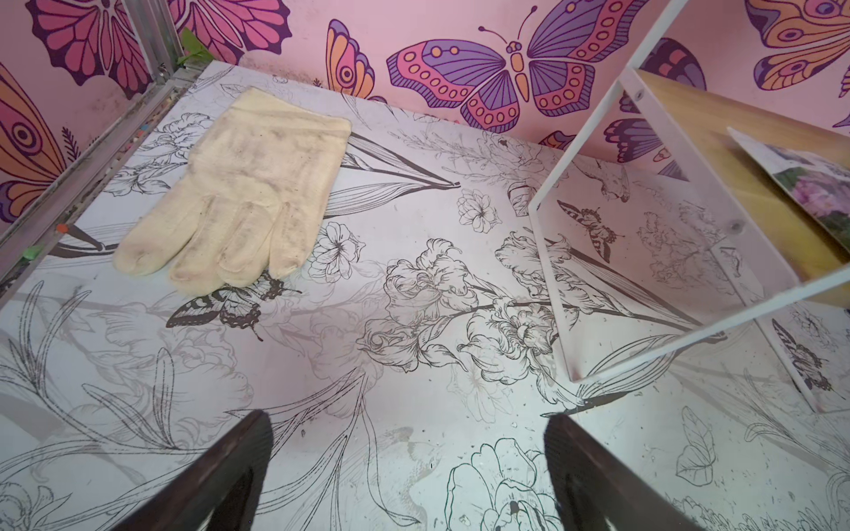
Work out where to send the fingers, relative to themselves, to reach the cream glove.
left 15.9 cm, up 1.5 cm, forward 21.1 cm
